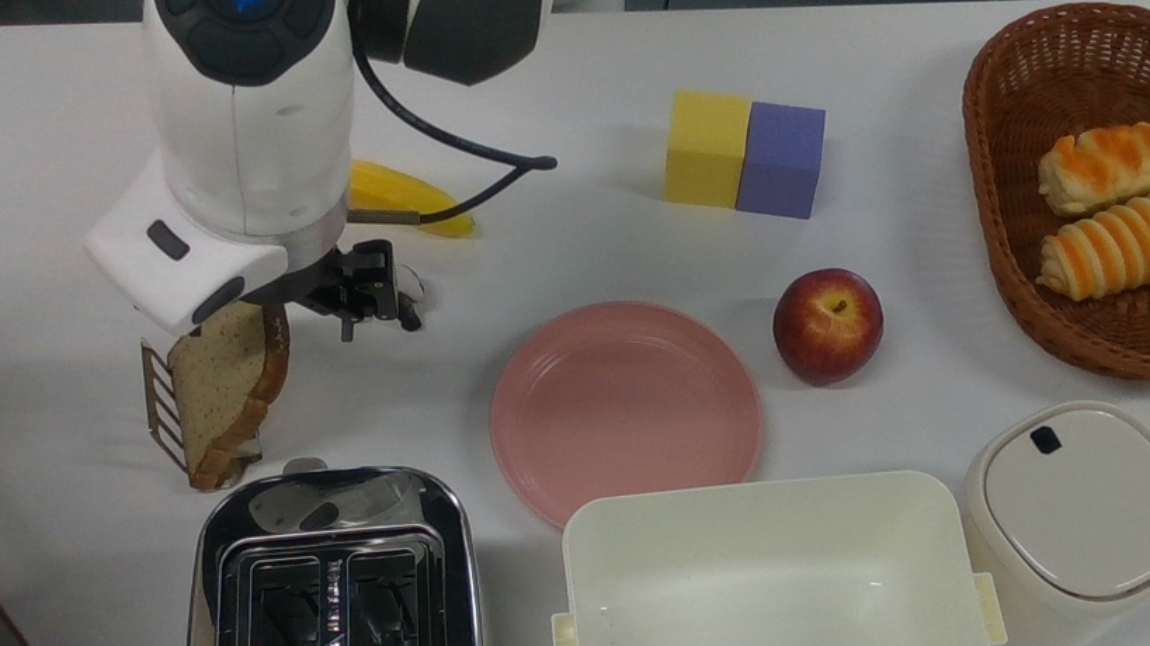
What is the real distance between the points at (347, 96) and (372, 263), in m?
0.201
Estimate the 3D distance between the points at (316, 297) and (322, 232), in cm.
12.1
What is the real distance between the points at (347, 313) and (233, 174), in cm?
23.4
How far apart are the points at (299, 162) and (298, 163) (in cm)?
0.1
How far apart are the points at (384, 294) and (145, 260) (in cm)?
17.0
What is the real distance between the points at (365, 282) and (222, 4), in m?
0.265
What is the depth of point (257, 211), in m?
0.581
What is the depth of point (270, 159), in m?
0.531
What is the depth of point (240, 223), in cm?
58.8
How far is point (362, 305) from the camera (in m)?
0.777
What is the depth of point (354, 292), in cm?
77.8
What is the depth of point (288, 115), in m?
0.510
